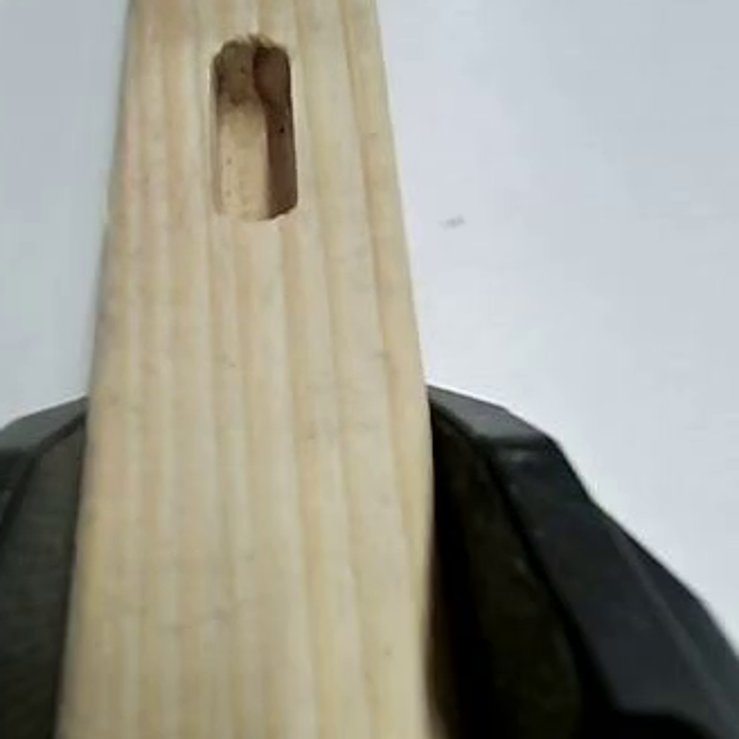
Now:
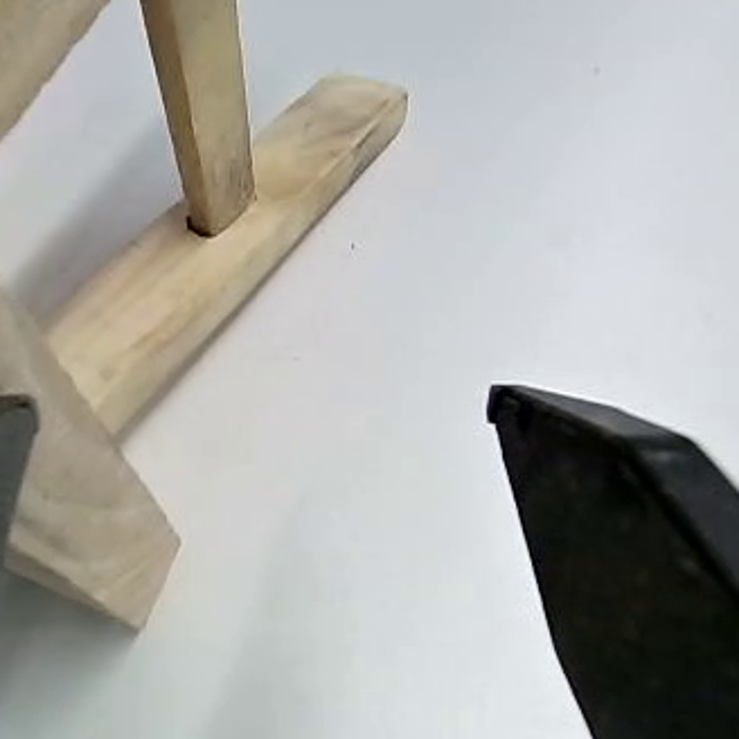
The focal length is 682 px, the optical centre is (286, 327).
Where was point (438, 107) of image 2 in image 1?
out of view
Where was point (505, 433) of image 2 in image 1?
on the gripper
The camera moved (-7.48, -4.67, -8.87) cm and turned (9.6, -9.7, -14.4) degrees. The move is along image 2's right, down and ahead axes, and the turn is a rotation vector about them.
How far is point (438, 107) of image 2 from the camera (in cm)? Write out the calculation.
Match in image 1: out of view, so can't triangulate
Estimated depth ≈ 28.5 cm
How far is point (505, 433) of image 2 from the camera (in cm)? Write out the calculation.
Match in image 1: it moves with the camera, so can't triangulate
Estimated depth ≈ 9.9 cm
